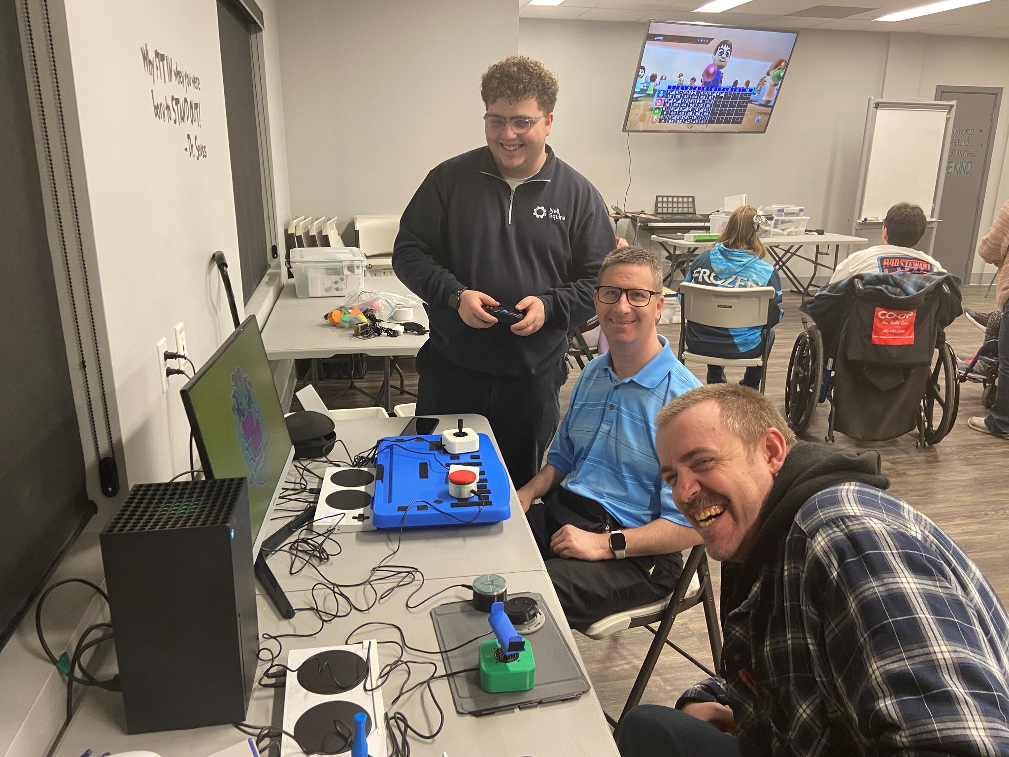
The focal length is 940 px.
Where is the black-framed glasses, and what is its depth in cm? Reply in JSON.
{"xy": [631, 293], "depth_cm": 206.7}
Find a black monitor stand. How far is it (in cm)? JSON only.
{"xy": [271, 548], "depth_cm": 170.4}
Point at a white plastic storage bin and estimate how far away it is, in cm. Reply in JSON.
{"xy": [328, 271], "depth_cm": 393.4}
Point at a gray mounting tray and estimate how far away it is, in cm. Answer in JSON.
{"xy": [544, 652], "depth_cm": 144.1}
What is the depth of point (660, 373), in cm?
203.6
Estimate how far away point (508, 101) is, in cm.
224.5
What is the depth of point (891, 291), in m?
3.643
